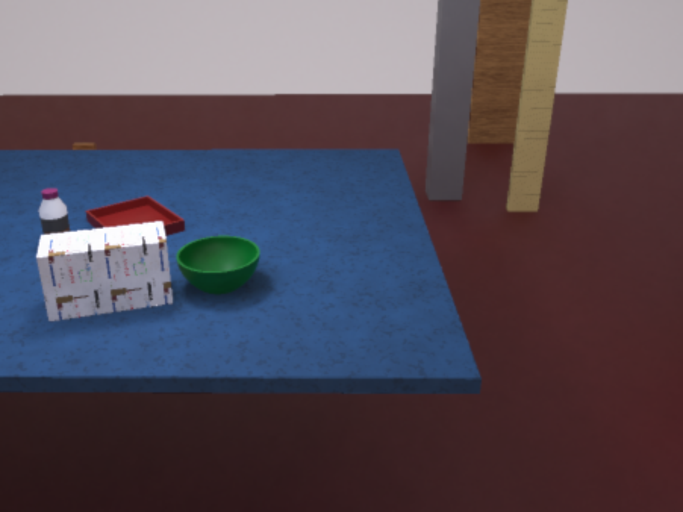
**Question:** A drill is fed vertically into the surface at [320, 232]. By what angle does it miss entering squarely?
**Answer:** approx. 0°

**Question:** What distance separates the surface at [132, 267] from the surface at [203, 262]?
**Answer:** approx. 7 inches

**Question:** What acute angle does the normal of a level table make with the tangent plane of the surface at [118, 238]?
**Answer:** approx. 90°

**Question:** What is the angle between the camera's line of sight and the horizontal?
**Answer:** approx. 27°

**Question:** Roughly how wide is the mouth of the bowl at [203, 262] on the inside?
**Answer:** approx. 5 inches

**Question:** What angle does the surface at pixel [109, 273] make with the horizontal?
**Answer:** approx. 90°

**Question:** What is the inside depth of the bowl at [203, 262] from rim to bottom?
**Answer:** approx. 2 inches

